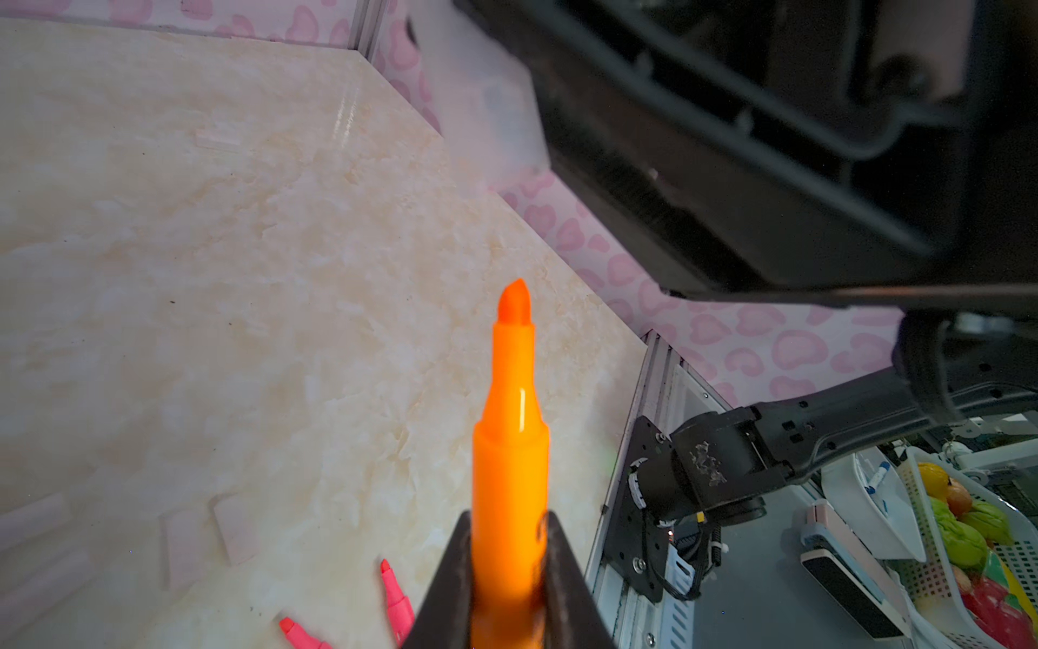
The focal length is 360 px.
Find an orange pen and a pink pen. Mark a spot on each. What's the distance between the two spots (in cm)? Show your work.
Orange pen: pixel (524, 501), depth ≈ 6.6 cm
Pink pen: pixel (398, 604), depth ≈ 23.9 cm
Difference across the image ≈ 16.2 cm
Depth difference = 23.9 − 6.6 = 17.3 cm
Straight-line distance = √(difference across the image² + depth difference²) = √(16.2² + 17.3²) = 23.7 cm
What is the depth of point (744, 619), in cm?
40.4
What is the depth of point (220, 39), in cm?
46.5
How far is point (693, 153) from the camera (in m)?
0.051
